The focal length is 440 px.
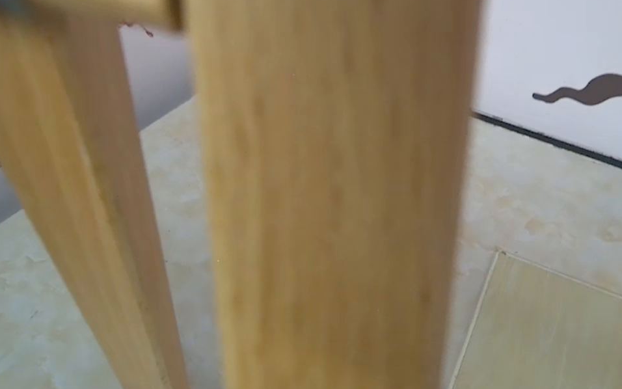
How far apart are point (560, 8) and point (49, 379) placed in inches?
22.95

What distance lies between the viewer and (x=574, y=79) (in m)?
0.470

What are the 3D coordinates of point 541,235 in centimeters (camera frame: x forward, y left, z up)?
(40.6, -21.9, -3.5)

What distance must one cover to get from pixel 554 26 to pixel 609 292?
0.267m

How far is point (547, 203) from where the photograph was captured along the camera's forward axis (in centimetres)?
43.0

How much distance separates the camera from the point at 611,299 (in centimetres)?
35.1

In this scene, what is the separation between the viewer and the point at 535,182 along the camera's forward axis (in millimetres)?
449

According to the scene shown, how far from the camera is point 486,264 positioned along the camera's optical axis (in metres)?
0.393

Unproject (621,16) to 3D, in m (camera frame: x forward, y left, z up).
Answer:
(0.411, -0.312, 0.167)

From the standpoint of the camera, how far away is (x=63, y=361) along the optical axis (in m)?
0.389

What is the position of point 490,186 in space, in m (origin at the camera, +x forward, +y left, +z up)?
(0.455, -0.191, 0.010)

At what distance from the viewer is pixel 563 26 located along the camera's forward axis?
449 mm

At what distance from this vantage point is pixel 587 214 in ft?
1.356

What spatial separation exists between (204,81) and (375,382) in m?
0.039

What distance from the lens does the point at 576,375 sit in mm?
317
